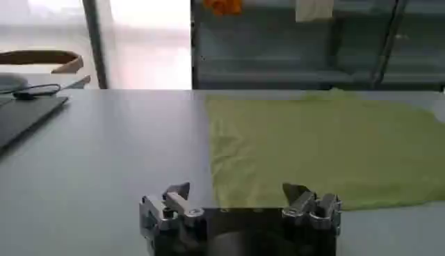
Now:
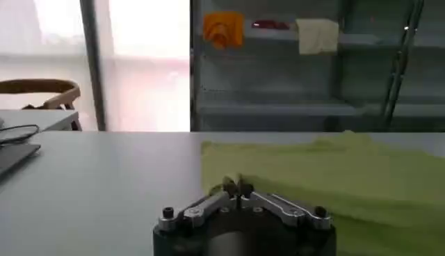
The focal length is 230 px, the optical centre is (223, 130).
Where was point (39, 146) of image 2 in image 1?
[66, 98]
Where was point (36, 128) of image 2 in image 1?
[57, 87]
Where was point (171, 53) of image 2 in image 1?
[171, 23]
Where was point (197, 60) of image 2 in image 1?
[197, 27]
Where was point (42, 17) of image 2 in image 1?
out of view
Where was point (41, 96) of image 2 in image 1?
[44, 67]
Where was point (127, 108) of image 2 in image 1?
[129, 79]
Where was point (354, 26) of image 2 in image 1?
out of view
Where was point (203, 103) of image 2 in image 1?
[204, 70]
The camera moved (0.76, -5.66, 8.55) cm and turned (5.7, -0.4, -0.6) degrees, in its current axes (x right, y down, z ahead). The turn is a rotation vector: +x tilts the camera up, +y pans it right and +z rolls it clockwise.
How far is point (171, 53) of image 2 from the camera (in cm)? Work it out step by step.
Match in image 1: (171, 23)
Lens distortion: small
Without the rotation = (171, 23) rotated by (-5.7, 0.4, 0.6) degrees = (176, 49)
Parallax in x = 176 - 171 = 5 px, too small to triangulate
Depth ~ 156.6 cm
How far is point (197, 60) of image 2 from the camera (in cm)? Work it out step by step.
Match in image 1: (197, 27)
Lens distortion: small
Without the rotation = (197, 27) rotated by (-5.7, 0.4, 0.6) degrees = (201, 53)
Parallax in y = 53 - 60 = -7 px, too small to triangulate
Depth ~ 139.4 cm
